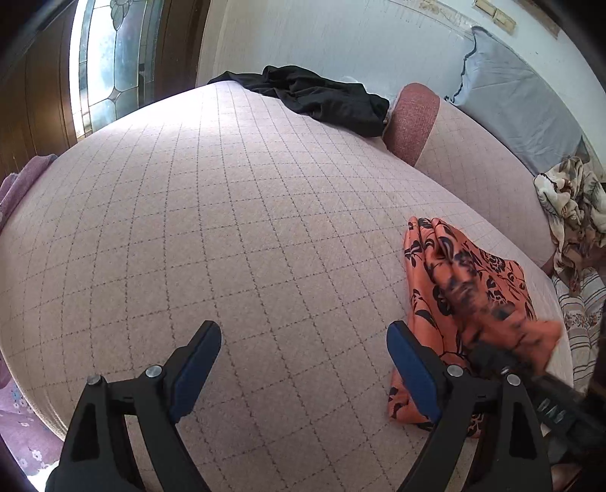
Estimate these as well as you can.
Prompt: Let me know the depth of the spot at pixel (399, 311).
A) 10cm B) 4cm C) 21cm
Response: C

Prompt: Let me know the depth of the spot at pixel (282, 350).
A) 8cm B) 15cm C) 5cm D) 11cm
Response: B

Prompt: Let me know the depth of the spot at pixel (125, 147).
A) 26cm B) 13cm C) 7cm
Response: A

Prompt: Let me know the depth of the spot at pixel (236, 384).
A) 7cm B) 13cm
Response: B

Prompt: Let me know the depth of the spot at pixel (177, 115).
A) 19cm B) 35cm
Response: B

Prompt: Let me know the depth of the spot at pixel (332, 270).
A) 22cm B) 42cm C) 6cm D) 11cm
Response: A

